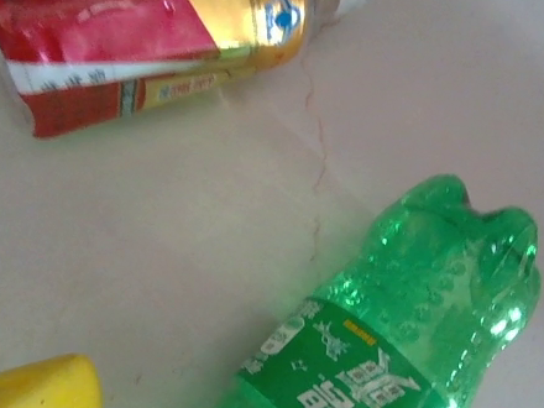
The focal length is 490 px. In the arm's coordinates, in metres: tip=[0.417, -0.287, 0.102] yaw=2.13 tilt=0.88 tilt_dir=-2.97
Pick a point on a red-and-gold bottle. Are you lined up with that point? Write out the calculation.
Red-and-gold bottle: pixel (136, 14)
Going straight down, the gripper lands at: (288, 378)
Gap right in the image: about -0.047 m
Gap up in the image: about 0.091 m
Image right, in the arm's axes = (cos(yaw), sin(yaw)) = (cos(2.13), sin(2.13)) = (-0.531, 0.848)
Image up, in the arm's axes = (-sin(yaw), cos(yaw)) = (-0.848, -0.531)
Move = gap right * image right + gap up * image up = -0.047 * (-0.531, 0.848) + 0.091 * (-0.848, -0.531) = (-0.052, -0.088) m
Target = tip + move = (0.417, -0.287) + (-0.052, -0.088) = (0.365, -0.375) m
Length of the move = sqrt((-0.052)^2 + (-0.088)^2) = 0.102 m
Lined up (within 0.02 m)? 0.102 >= 0.02, so no
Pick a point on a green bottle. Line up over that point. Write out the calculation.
Green bottle: pixel (395, 372)
Going straight down, the gripper lands at: (288, 378)
Gap right in the image: about 0.026 m
Gap up in the image: about 0.002 m
Image right, in the arm's axes = (cos(yaw), sin(yaw)) = (cos(2.13), sin(2.13)) = (-0.531, 0.848)
Image up, in the arm's axes = (-sin(yaw), cos(yaw)) = (-0.848, -0.531)
Move = gap right * image right + gap up * image up = 0.026 * (-0.531, 0.848) + 0.002 * (-0.848, -0.531) = (-0.016, 0.021) m
Target = tip + move = (0.417, -0.287) + (-0.016, 0.021) = (0.401, -0.266) m
Length of the move = sqrt((-0.016)^2 + 0.021^2) = 0.026 m
Lined up already (within 0.02 m)? 0.026 >= 0.02, so no
